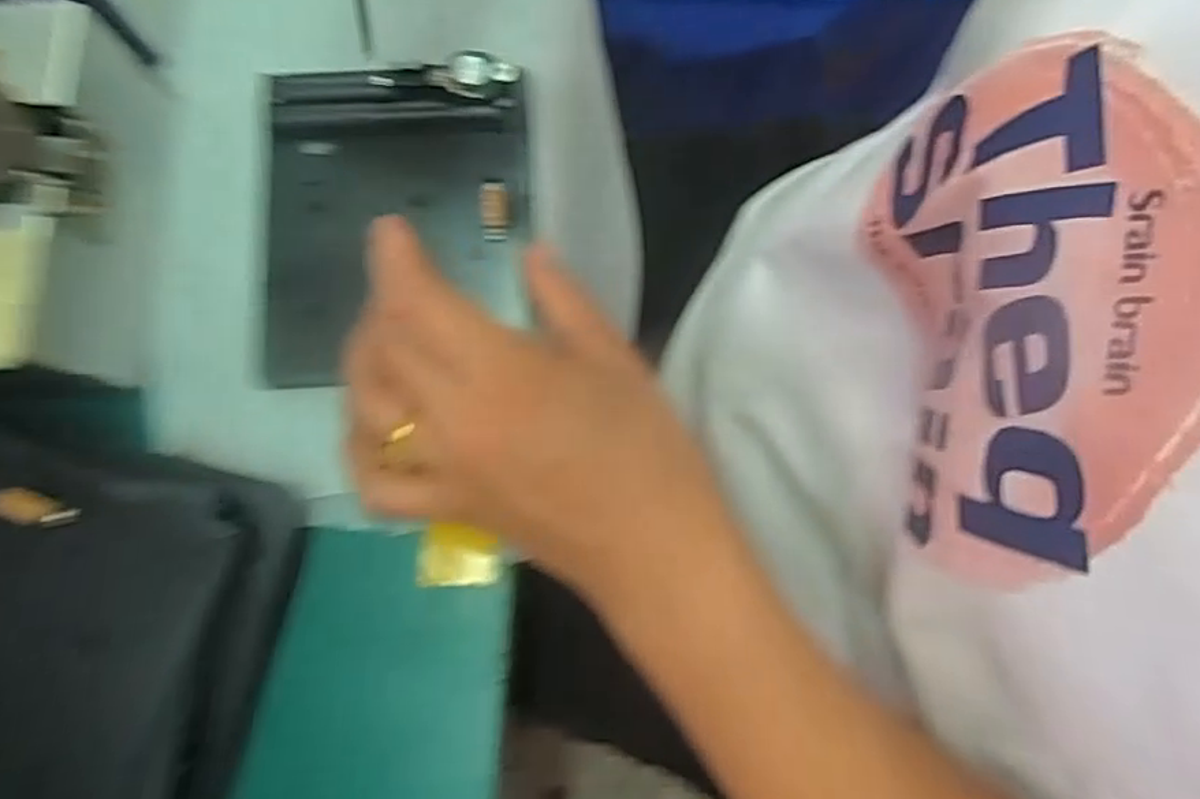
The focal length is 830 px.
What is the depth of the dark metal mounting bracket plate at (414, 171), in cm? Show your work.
Edge pixels: (332, 72), (332, 388)
Physical size ≈ 12.7 cm
Apparent size = 388 − 72 = 316 px
Depth = focal length × physical size / apparent size = 830 × 12.7 / 316 = 33.4 cm
